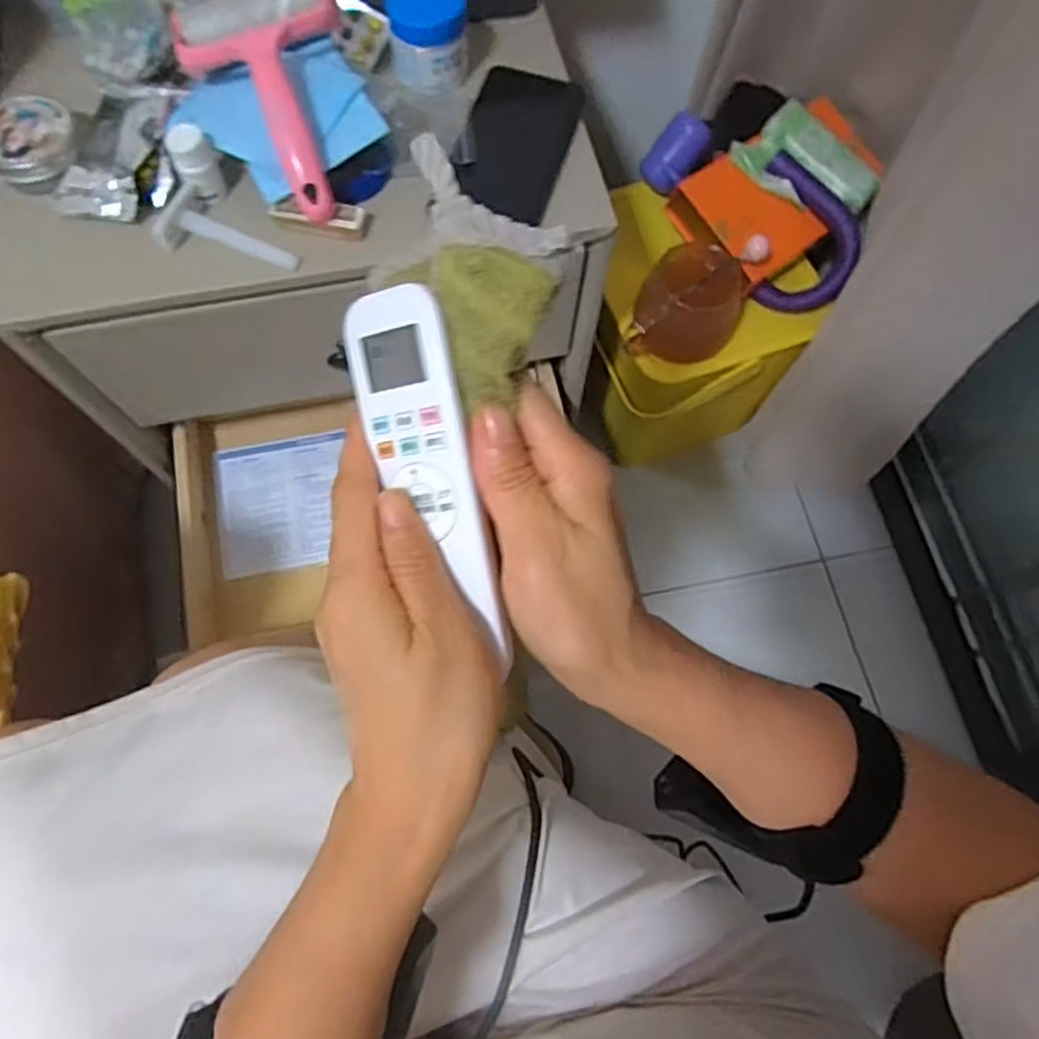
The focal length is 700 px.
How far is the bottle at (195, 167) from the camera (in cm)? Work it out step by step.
Edge pixels: (177, 124), (216, 201)
Real size parallel to the image plane ~ 6.0 cm
Apparent size = sqrt((216 - 177)**2 + (201 - 124)**2) = 86 px
Depth = focal length * real size / apparent size = 700 * 6.0 / 86 = 48.8 cm
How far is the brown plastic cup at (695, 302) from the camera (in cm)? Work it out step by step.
Edge pixels: (712, 244), (668, 363)
Real size parallel to the image plane ~ 12.1 cm
Apparent size = sqrt((712 - 668)**2 + (363 - 244)**2) = 127 px
Depth = focal length * real size / apparent size = 700 * 12.1 / 127 = 66.7 cm
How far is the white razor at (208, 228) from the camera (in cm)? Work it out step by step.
Edge pixels: (176, 192), (295, 271)
Real size parallel to the image plane ~ 10.2 cm
Apparent size = sqrt((295 - 176)**2 + (271 - 192)**2) = 143 px
Depth = focal length * real size / apparent size = 700 * 10.2 / 143 = 49.9 cm
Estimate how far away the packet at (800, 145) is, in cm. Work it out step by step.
Edge pixels: (764, 124), (862, 211)
Real size parallel to the image plane ~ 12.7 cm
Apparent size = sqrt((862 - 764)**2 + (211 - 124)**2) = 131 px
Depth = focal length * real size / apparent size = 700 * 12.7 / 131 = 67.9 cm
